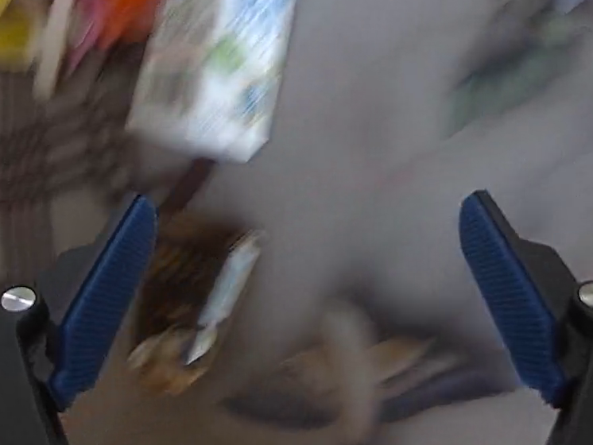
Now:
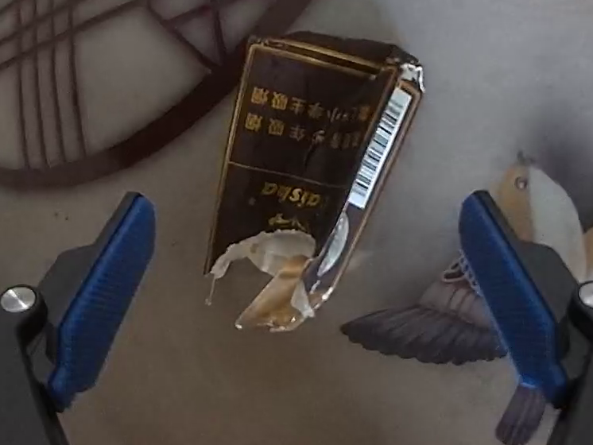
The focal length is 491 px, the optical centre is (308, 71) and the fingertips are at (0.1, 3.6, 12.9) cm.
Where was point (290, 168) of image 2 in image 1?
[177, 296]
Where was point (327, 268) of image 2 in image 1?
[194, 359]
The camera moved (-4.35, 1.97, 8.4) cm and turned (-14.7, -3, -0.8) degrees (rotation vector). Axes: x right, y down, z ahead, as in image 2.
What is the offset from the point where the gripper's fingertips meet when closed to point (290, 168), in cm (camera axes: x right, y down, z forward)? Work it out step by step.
Match in image 1: (177, 296)
Lens distortion: too large to triangulate
Depth ~ 13.7 cm
Right of the camera = (x - centre x) * depth / focal length = (290 - 308) * 13.7 / 491 = -0.5 cm
Down from the camera = (y - centre y) * depth / focal length = (168 - 71) * 13.7 / 491 = 2.7 cm
From the fingertips = (right, down, depth) - fingertips = (-0.5, 2.7, 13.7) - (0.1, 3.6, 12.9) = (-0.6, -0.9, 0.8) cm
Between the fingers? maybe
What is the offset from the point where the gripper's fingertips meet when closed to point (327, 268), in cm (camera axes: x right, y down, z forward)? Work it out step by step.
Match in image 1: (194, 359)
Lens distortion: too large to triangulate
Depth ~ 12.4 cm
Right of the camera ~ 0.5 cm
Down from the camera ~ 5.3 cm
From the fingertips = (right, down, depth) - fingertips = (0.5, 5.3, 12.4) - (0.1, 3.6, 12.9) = (0.4, 1.7, -0.5) cm
Between the fingers? maybe
